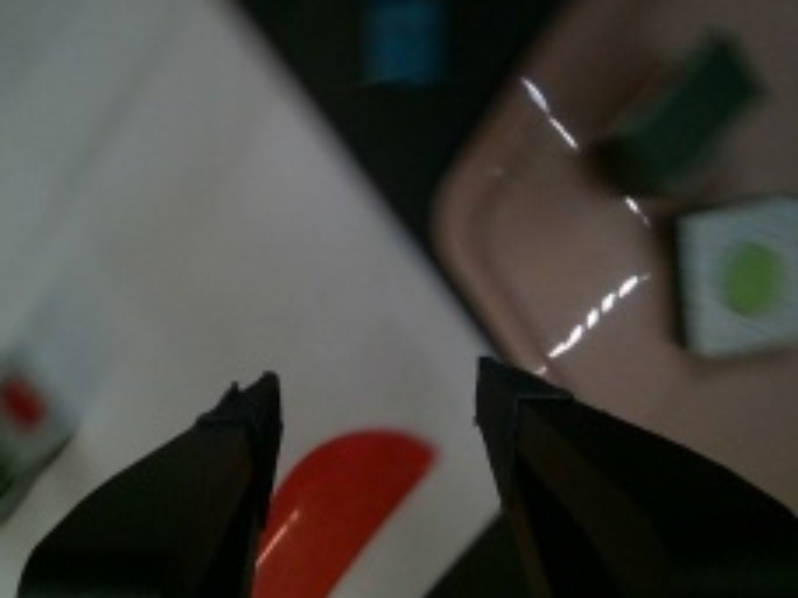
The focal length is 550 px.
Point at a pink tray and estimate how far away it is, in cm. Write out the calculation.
Location: (572, 278)
Opposite edges: (442, 194), (764, 194)
Size in pixels = 764 - 442 = 322 px
Real size ~ 12.2 cm
Depth = focal length * real size / size in pixels = 550 * 12.2 / 322 = 20.8 cm
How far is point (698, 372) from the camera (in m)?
0.218
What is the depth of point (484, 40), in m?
0.212
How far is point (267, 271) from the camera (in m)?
0.233
